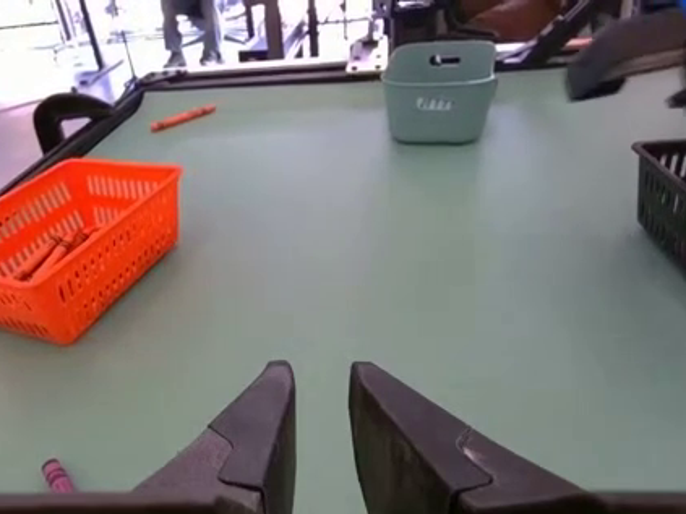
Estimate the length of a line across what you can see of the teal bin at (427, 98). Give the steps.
Real size ≈ 10.2 cm
Edges: (385, 92), (493, 92)
Apparent size = 493 − 385 = 108 px
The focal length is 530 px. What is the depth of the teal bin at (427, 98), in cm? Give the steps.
Depth = focal length × real size / apparent size = 530 × 10.2 / 108 = 50.1 cm
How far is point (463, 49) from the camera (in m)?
0.589
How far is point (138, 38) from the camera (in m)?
3.442
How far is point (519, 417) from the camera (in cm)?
25.7
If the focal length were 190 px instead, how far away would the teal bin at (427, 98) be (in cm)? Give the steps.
Depth = focal length × real size / apparent size = 190 × 10.2 / 108 = 17.9 cm
